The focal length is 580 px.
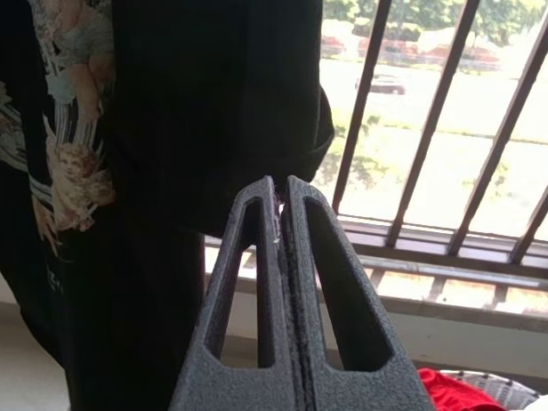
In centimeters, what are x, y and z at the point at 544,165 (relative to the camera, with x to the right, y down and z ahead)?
(49.1, -7.2, 110.9)

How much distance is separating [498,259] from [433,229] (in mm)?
136

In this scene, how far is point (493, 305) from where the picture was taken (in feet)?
3.862

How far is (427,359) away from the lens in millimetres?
1282

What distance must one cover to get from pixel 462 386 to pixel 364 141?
45.0cm

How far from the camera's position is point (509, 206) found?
46.59 inches

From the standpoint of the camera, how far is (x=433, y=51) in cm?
96.4

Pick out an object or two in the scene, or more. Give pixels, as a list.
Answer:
- black printed T-shirt [58, 71]

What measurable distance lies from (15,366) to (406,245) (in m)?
0.866

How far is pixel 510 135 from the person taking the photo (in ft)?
3.410

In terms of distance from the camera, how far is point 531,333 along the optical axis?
120.4 centimetres

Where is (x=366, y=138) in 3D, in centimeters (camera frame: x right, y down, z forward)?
(16.5, -12.3, 108.7)

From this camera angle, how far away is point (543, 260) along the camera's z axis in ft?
3.978

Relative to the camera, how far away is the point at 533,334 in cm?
120.4

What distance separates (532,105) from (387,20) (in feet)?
0.987
